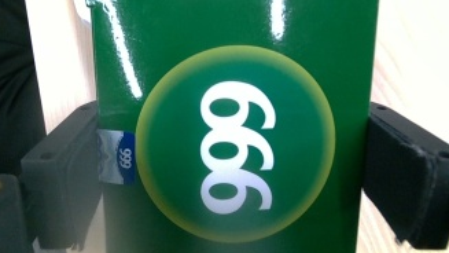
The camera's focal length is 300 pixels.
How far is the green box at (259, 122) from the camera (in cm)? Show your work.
True size ≈ 7.4 cm
Edge pixels: (99, 122), (367, 122)
Apparent size = 367 − 99 = 268 px
Depth = focal length × true size ÷ apparent size = 300 × 7.4 ÷ 268 = 8.3 cm
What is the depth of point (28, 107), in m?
0.36
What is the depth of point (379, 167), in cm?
7.9
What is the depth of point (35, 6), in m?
0.32
